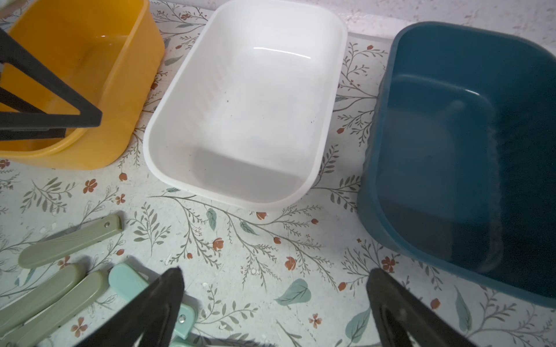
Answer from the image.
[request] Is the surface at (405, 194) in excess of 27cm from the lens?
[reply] no
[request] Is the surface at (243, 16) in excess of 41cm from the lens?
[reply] no
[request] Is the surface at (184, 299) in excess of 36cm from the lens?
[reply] no
